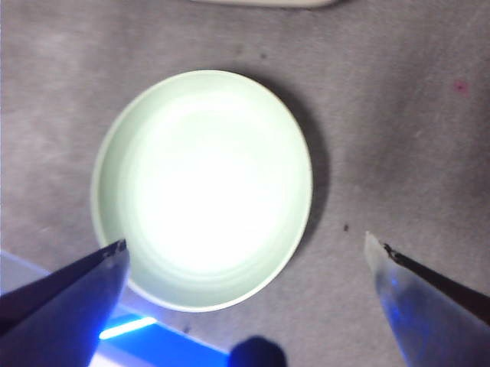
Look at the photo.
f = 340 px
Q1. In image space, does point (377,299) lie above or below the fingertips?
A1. Below

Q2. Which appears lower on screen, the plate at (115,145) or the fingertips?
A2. The fingertips

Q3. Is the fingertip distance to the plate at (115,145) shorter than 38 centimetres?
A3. Yes

